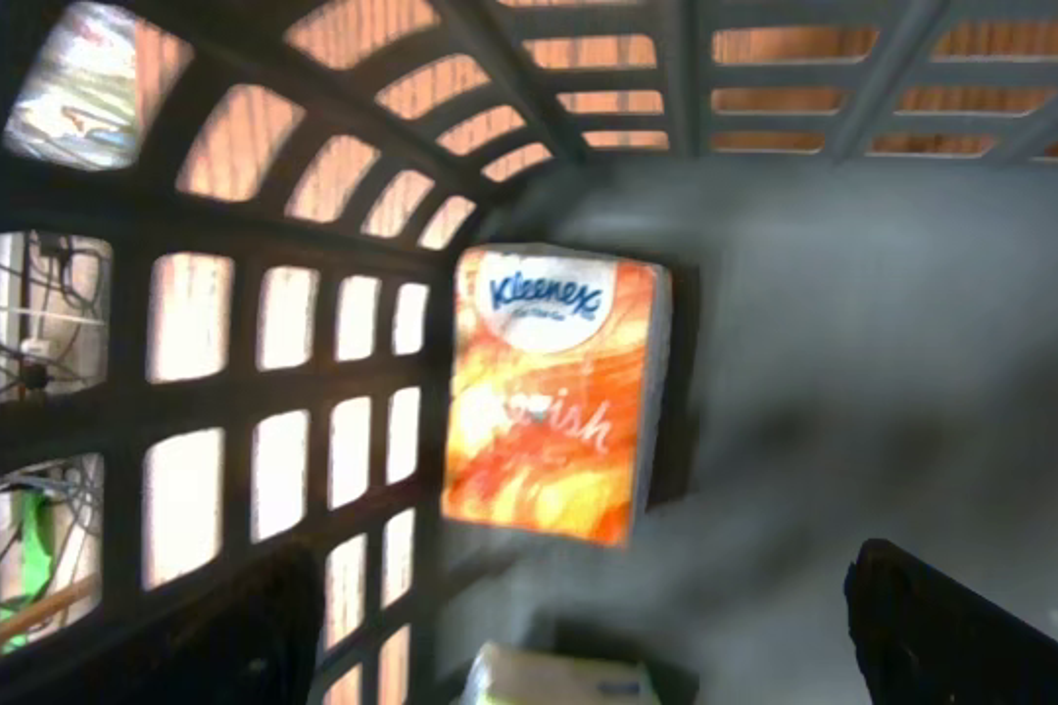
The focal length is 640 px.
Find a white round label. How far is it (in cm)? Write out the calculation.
Pixel: (541, 294)
Edge pixels: (477, 299), (610, 309)
Size in the image = √((610 - 477)² + (309 - 299)²) = 133 px
Real size ≈ 3.5 cm
Depth = focal length · real size / size in the image = 640 · 3.5 / 133 = 16.8 cm
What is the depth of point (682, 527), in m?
0.186
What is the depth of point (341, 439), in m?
0.149
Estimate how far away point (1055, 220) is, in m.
0.156
